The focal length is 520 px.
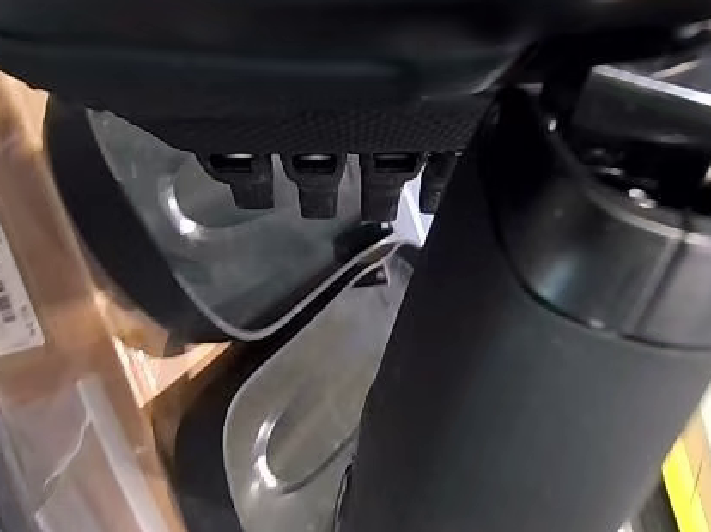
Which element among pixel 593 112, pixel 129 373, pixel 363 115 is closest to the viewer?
pixel 593 112

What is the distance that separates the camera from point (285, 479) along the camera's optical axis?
0.24m

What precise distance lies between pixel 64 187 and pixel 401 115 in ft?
0.68

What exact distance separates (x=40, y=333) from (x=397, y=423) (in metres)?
0.27

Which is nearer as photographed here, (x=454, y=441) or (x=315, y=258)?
(x=454, y=441)

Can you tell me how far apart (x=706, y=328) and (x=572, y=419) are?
0.056ft

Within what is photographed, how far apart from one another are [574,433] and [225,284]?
7.92 inches

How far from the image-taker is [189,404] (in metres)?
0.25

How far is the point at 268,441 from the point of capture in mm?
242

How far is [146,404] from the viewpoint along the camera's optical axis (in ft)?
0.81

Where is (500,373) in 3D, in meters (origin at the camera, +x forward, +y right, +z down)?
(0.061, 0.017, 0.012)

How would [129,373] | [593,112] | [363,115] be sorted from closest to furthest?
[593,112] → [363,115] → [129,373]

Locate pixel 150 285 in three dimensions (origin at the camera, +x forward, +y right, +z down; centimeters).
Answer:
(22.8, -8.8, 0.9)

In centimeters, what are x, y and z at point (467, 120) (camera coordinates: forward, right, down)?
(8.0, 1.8, -2.2)

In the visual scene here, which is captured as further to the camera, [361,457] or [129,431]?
[129,431]

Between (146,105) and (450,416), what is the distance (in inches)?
2.13

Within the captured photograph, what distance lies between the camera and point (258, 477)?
9.30 inches

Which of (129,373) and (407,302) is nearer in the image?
(407,302)

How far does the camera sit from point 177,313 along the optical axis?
0.23m

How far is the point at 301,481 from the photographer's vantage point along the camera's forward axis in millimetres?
249

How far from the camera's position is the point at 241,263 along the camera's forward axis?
251 millimetres

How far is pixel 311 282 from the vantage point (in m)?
0.28

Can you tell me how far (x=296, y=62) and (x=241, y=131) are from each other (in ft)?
0.11
